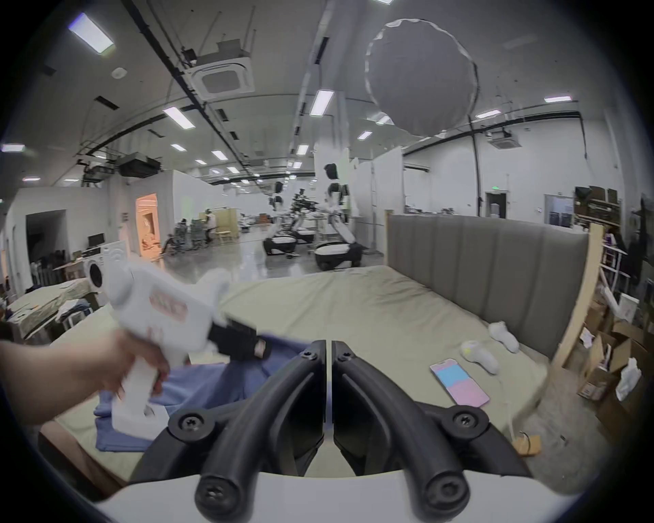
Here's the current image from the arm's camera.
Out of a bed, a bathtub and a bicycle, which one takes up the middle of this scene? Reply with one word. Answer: Bed
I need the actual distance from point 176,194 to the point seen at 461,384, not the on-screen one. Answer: 8.49 metres
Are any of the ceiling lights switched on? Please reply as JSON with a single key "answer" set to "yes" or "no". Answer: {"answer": "yes"}
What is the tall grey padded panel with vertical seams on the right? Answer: It is the headboard of a bed.
